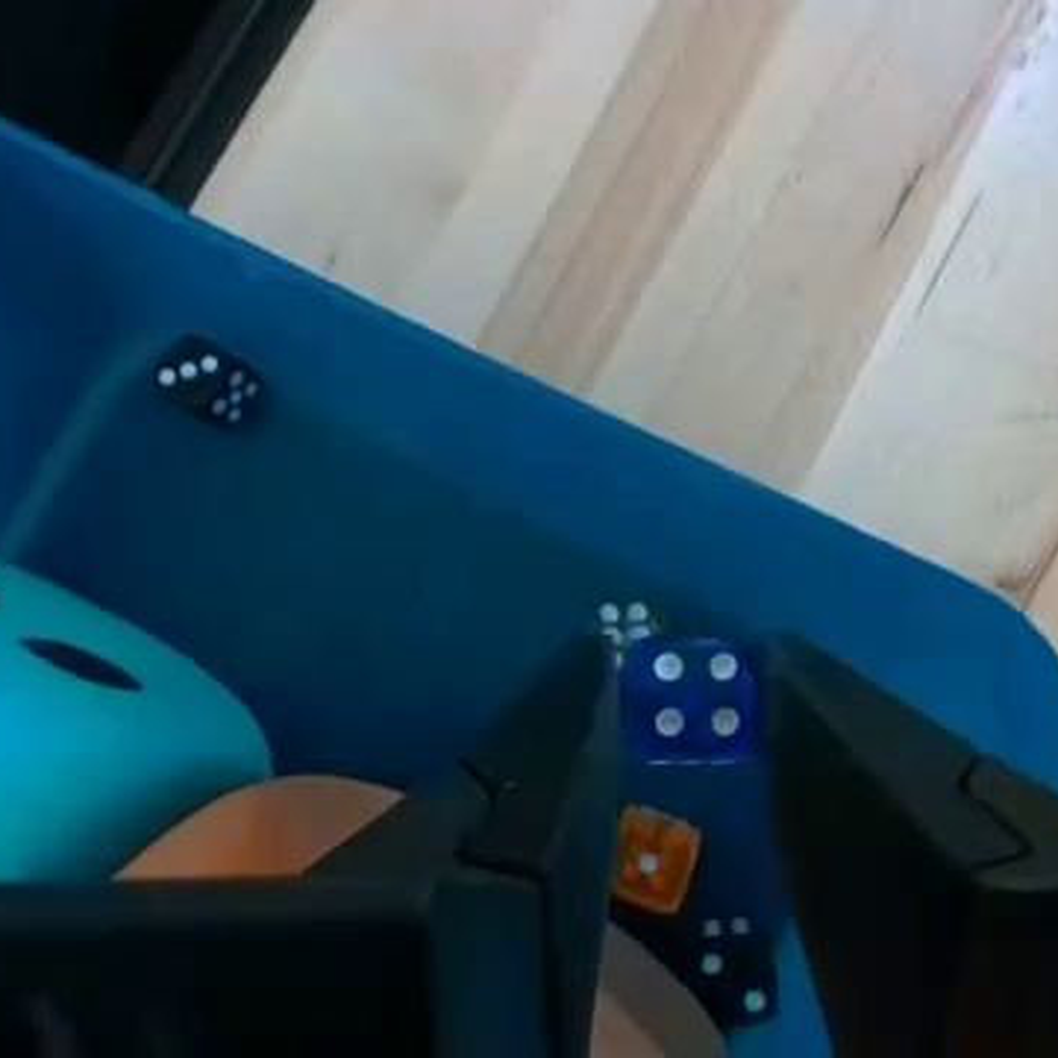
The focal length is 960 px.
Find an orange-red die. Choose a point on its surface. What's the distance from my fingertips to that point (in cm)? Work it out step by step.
Where the fingertips would meet: at (704, 687), depth ~ 10.9 cm
Orange-red die: at (659, 841), depth ~ 15.4 cm
Ahead = object depth - fingertip depth = 15.4 - 10.9 = 4.5 cm
Right of the fingertips ~ -0.3 cm
Down from the fingertips ~ 3.3 cm
Total distance = sqrt(ahead**2 + right**2 + down**2) = sqrt(4.5**2 + (-0.3)**2 + 3.3**2) = 5.6 cm
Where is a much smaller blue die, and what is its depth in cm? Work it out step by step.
Pixel: (686, 692)
Edges: (692, 639), (692, 762)
Size in pixels = 762 - 639 = 123 px
Actual size ~ 1.3 cm
Distance = focal length * actual size / size in pixels = 960 * 1.3 / 123 = 10.1 cm
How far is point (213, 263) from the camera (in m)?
0.132
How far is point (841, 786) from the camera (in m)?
0.077
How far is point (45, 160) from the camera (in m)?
0.130
